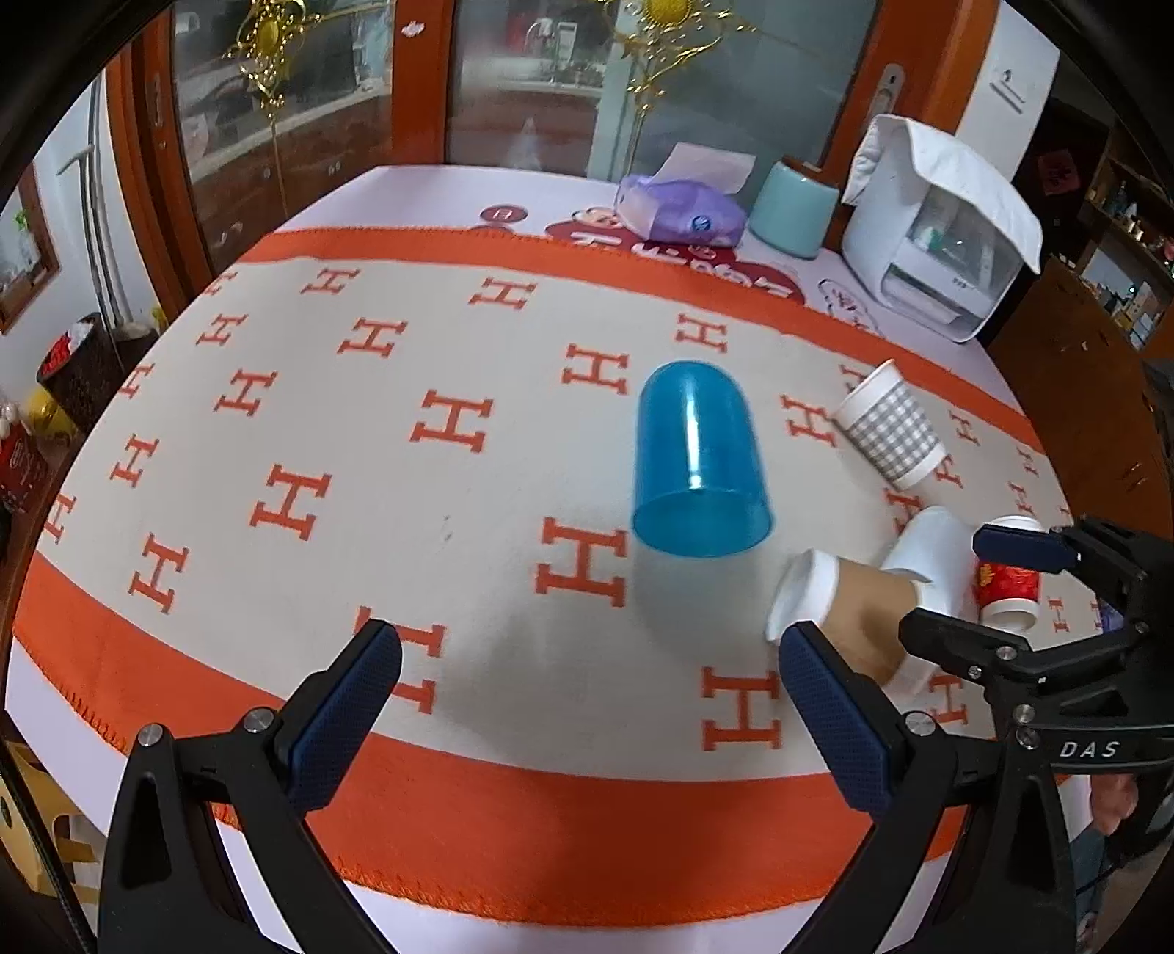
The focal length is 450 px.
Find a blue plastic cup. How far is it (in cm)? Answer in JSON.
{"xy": [687, 412], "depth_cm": 22.6}
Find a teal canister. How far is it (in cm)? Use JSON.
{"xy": [792, 210], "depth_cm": 47.2}
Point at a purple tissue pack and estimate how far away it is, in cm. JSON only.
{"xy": [679, 210], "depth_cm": 42.9}
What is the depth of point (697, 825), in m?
0.167
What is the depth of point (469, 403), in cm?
28.1
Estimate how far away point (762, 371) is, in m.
0.350
